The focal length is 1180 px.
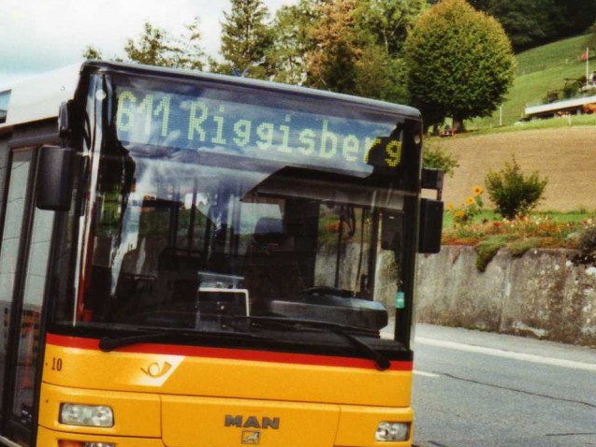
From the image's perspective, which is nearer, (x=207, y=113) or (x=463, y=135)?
(x=207, y=113)

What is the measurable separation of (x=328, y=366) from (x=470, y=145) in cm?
6390

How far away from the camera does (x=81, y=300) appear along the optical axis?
7.01 metres

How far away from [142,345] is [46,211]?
1.22 m

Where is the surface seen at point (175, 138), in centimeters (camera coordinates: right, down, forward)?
(-75, -52, 725)

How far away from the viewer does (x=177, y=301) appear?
716 centimetres

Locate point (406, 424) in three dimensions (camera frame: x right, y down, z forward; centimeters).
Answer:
(70, 130, 779)

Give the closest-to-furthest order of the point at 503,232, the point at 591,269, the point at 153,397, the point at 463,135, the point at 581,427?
the point at 153,397, the point at 581,427, the point at 591,269, the point at 503,232, the point at 463,135

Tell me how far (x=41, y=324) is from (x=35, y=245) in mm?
689

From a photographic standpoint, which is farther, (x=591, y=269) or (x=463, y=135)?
(x=463, y=135)

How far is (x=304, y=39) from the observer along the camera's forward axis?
79858mm

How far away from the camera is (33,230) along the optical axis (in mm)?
7816

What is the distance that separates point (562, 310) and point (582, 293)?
69 centimetres

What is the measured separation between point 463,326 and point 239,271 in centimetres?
1969

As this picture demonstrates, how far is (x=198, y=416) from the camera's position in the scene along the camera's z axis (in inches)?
280

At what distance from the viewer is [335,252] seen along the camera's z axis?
7599 mm

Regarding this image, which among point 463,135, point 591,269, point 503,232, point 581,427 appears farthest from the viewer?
point 463,135

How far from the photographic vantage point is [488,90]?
263 ft

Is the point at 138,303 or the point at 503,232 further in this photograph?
the point at 503,232

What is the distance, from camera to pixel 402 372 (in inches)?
303

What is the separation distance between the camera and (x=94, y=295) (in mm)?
7027

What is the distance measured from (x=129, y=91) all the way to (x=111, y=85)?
4.6 inches

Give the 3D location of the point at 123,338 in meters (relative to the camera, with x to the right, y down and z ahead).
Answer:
(-1.03, 0.68, 6.97)
